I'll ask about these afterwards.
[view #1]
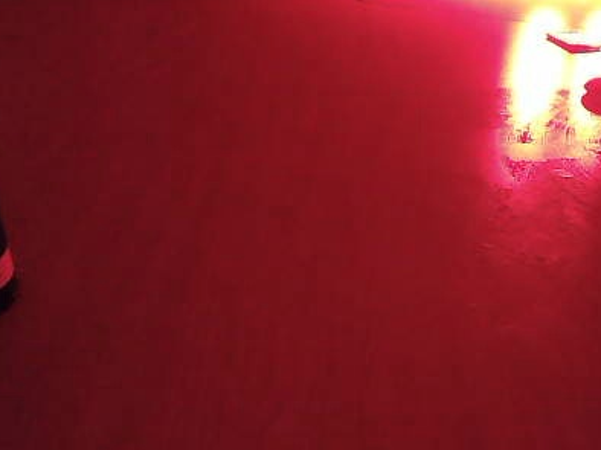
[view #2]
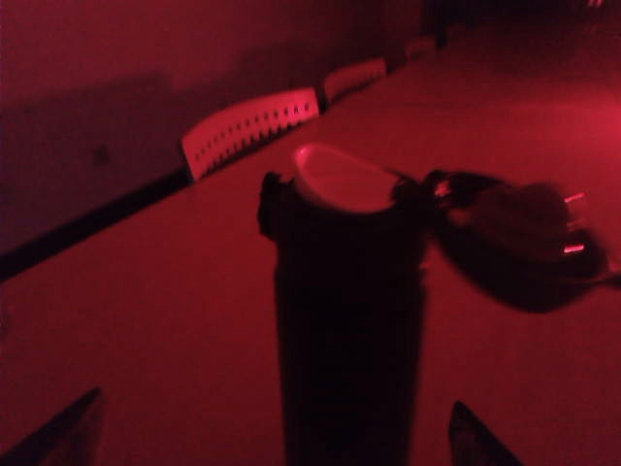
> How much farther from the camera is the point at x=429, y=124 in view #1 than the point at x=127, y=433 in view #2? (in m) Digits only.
0.340
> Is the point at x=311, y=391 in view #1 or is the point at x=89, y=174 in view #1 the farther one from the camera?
point at x=89, y=174 in view #1
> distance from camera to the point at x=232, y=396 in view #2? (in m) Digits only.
0.345
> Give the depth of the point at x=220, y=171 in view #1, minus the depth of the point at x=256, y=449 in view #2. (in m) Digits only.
0.266
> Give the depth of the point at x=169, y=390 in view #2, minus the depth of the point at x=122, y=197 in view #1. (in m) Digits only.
-0.178
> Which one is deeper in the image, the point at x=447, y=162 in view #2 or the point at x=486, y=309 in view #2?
point at x=447, y=162 in view #2
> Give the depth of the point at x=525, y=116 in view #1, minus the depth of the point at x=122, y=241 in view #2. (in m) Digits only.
0.094
